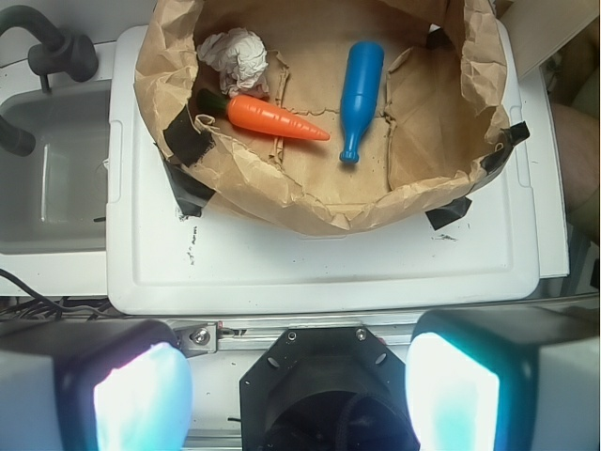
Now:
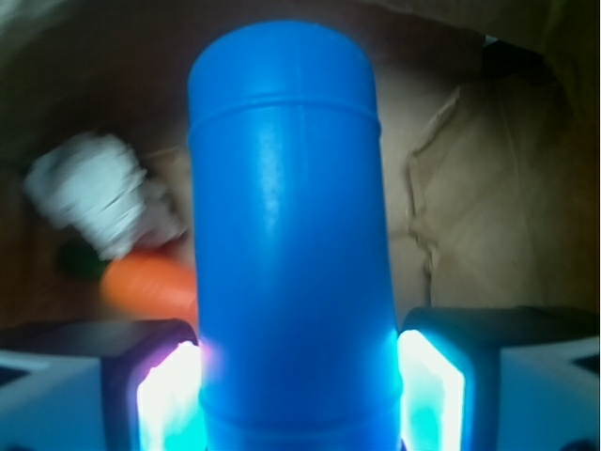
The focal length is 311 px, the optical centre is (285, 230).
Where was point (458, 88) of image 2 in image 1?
[412, 47]
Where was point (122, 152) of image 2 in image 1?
[260, 40]
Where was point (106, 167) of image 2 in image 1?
[256, 42]
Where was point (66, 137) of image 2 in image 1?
[221, 31]
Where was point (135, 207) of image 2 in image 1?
[264, 63]
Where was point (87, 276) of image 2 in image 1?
[212, 107]
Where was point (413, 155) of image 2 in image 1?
[388, 73]
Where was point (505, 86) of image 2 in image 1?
[436, 53]
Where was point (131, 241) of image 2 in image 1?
[256, 81]
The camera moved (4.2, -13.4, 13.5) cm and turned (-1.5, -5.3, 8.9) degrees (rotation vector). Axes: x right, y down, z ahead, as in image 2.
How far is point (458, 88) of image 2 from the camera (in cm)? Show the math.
Same point in image 1: (412, 47)
Lens distortion: too large to triangulate
Estimated depth ≈ 12.8 cm
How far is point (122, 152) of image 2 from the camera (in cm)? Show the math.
Same point in image 1: (260, 40)
Lens distortion: small
With the camera's turn undone = (260, 40) rotated by (1.5, 5.3, -8.9) degrees = (259, 34)
Parallax in x = 259 − 122 = 137 px
Pixels from centre = 259 − 285 = -26 px
Depth = (focal length × move right − pixels from centre × move ahead) / parallax = (311 × 4.2 − (-26) × 13.5) / 137 = (1306.2 − (-351)) / 137 = 1657.2 / 137 = 12.1 cm
